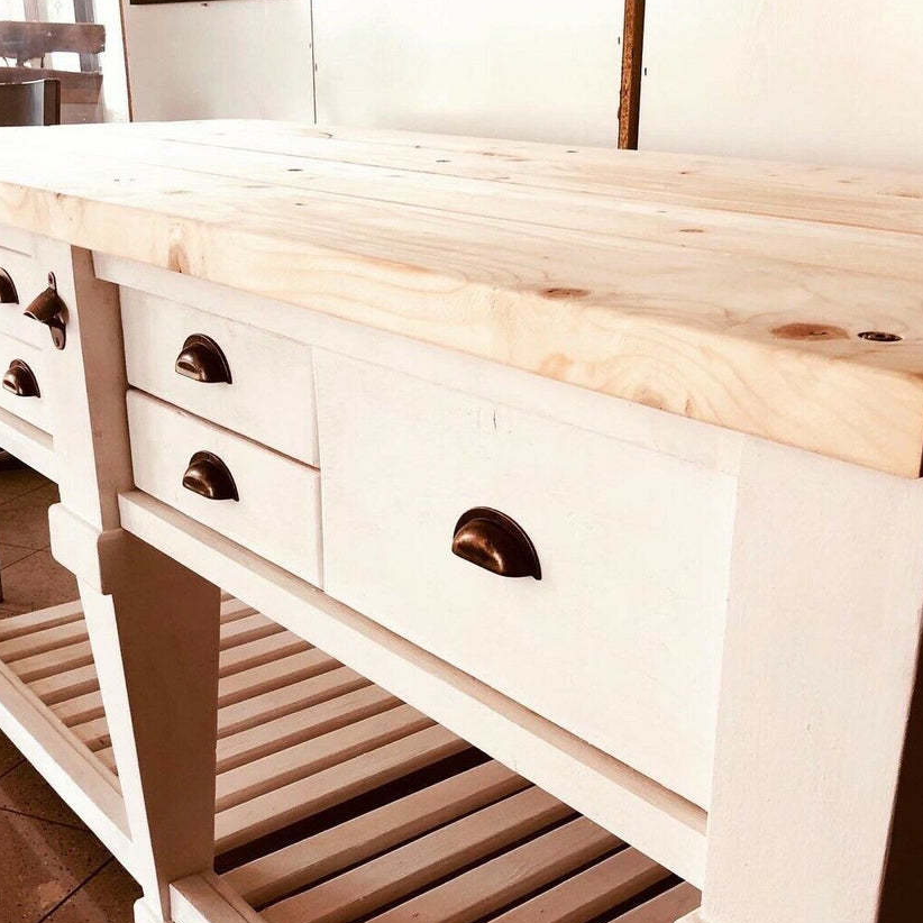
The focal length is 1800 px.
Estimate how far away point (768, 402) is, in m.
1.077
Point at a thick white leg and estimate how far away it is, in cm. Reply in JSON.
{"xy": [134, 608], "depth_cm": 190.3}
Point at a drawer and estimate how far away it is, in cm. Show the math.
Pixel: (585, 544)
Edges: (319, 405), (715, 692)
Size in the image = sqrt((715 - 319)^2 + (692 - 405)^2) = 489 px
Real size: about 35.1 cm
Depth = focal length * real size / size in the image = 1800 * 35.1 / 489 = 129.2 cm
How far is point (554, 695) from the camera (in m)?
1.315
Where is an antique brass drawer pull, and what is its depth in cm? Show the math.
Pixel: (495, 545)
Edges: (457, 523), (541, 569)
Size in the image = sqrt((541 - 457)^2 + (569 - 523)^2) = 96 px
Real size: about 6.9 cm
Depth = focal length * real size / size in the image = 1800 * 6.9 / 96 = 129.4 cm
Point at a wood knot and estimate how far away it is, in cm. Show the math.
Pixel: (810, 331)
Edges: (770, 330), (849, 334)
Size in the image = sqrt((849 - 770)^2 + (334 - 330)^2) = 79 px
Real size: about 4.8 cm
Depth = focal length * real size / size in the image = 1800 * 4.8 / 79 = 109.4 cm
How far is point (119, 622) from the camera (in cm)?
189.7
